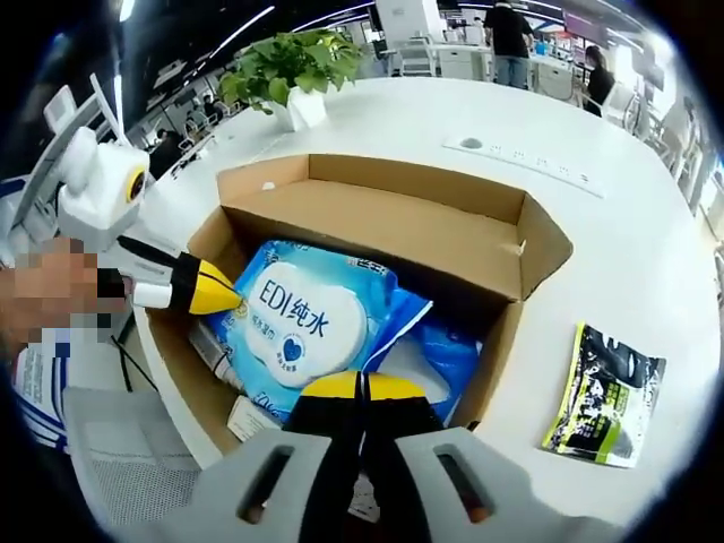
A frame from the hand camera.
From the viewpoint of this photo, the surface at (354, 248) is 151 millimeters away.
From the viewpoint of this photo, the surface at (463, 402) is 105 millimeters away.
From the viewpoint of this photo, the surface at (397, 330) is 116 millimeters away.
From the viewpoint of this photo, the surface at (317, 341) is 132 millimeters away.
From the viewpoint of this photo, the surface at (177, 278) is 136 millimeters away.
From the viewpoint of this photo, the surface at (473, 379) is 110 millimeters away.
